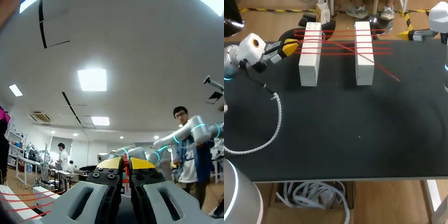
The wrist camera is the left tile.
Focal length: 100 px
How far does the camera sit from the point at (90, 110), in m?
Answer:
2.967 metres
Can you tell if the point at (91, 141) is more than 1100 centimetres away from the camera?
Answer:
no
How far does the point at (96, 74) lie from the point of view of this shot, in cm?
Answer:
183.7 centimetres
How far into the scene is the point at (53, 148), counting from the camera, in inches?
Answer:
201.7 inches
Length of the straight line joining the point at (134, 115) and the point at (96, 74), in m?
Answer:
1.813 metres
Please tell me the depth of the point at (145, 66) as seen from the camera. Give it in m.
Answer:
1.607 metres
